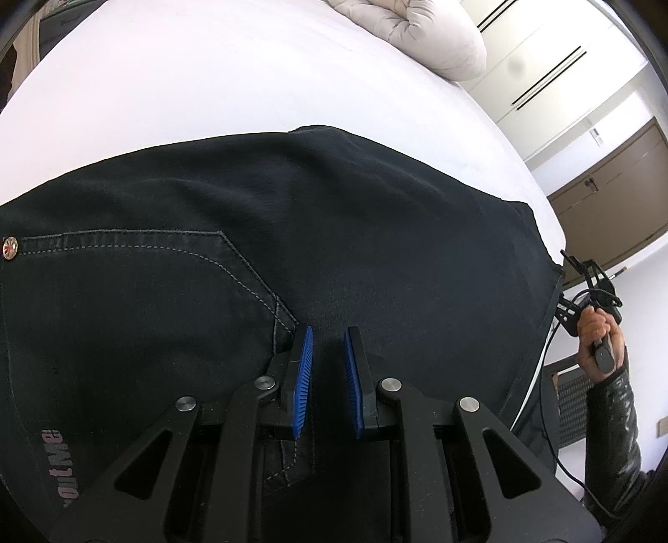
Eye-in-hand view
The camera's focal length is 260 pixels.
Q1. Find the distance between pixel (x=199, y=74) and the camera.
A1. Depth: 158 mm.

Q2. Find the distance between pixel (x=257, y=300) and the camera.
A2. Depth: 111 mm.

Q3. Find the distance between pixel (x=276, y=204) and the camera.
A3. Depth: 127 mm.

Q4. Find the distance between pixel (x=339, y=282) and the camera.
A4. Depth: 131 mm.

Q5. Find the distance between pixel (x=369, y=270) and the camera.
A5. Depth: 142 mm.

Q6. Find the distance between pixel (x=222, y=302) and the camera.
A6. Depth: 103 mm.

